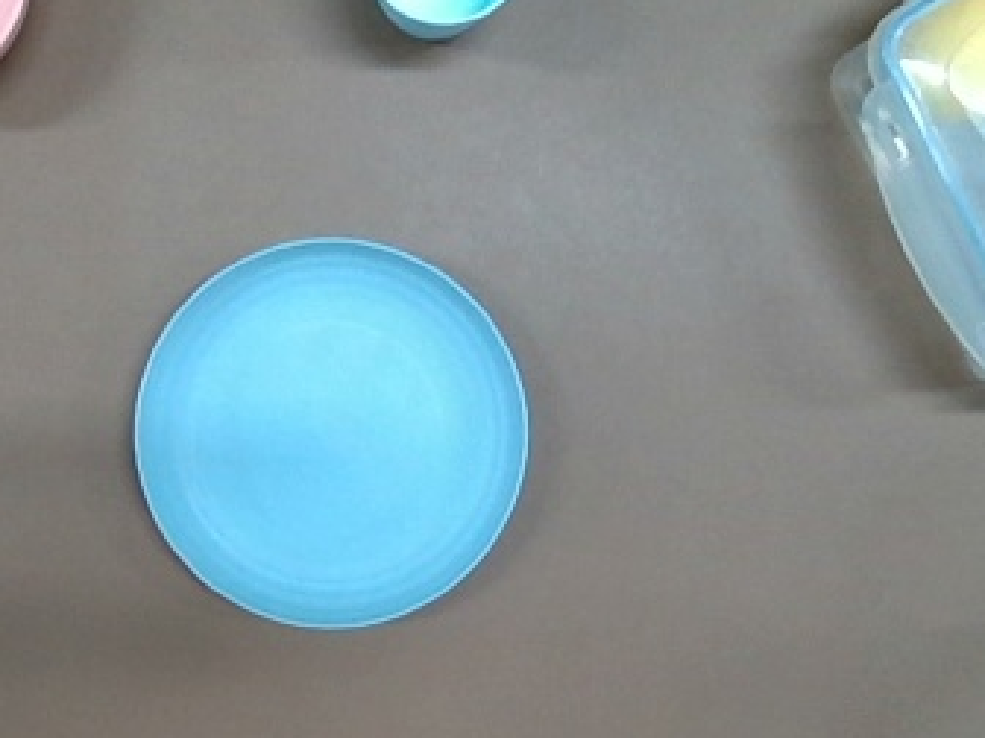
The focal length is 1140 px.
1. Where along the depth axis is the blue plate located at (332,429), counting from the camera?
I'd estimate 59.5 cm.
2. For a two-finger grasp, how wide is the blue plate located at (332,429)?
Somewhere near 20.2 cm.
